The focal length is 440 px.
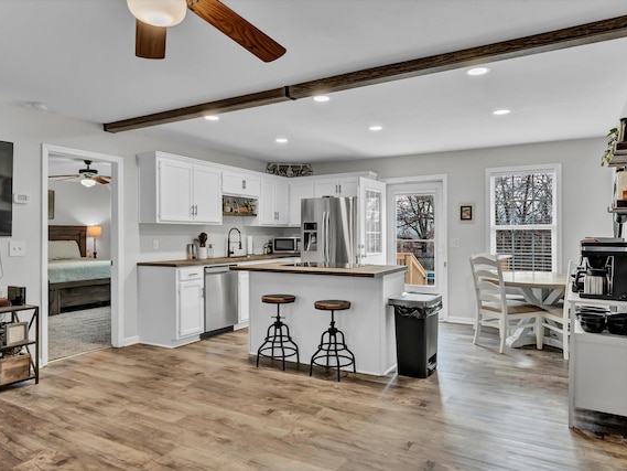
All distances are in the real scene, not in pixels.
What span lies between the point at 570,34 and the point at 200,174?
4169 mm

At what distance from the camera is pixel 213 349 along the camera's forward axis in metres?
4.81

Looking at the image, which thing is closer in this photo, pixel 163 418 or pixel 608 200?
pixel 163 418

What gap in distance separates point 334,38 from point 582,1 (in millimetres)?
1318

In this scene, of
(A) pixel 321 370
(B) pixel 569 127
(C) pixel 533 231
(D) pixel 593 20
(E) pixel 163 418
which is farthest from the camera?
(C) pixel 533 231

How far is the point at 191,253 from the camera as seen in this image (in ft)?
18.9

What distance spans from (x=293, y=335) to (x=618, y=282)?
2682mm

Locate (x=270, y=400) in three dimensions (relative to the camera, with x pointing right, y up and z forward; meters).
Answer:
(-0.32, -1.24, 3.29)

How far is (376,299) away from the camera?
3.85m

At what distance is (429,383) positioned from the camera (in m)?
3.67

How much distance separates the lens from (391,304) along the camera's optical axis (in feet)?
12.8

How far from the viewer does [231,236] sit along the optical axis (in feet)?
21.3

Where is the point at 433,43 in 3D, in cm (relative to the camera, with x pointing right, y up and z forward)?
(75, 120, 275)

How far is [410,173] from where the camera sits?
6.57 metres

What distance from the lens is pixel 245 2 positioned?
2256 millimetres

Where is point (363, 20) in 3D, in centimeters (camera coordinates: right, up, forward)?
(28, 120, 246)

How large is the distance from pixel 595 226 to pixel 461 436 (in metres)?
3.97

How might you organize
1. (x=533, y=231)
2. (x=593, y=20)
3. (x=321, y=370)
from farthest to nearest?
(x=533, y=231)
(x=321, y=370)
(x=593, y=20)

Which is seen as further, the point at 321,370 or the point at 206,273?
the point at 206,273

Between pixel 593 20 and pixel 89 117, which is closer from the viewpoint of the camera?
pixel 593 20

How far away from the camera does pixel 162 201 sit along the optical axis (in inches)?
197

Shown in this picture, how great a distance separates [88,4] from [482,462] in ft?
10.5

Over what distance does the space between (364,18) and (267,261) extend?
4.29 m
